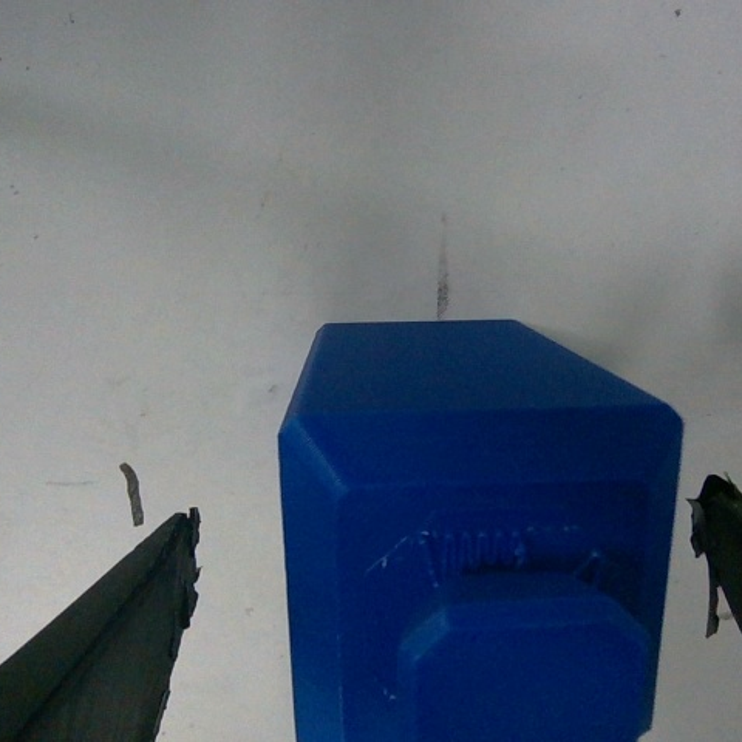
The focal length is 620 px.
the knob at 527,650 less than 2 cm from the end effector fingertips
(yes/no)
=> No
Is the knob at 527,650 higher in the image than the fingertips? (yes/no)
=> No
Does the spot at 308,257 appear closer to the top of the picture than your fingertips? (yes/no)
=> Yes
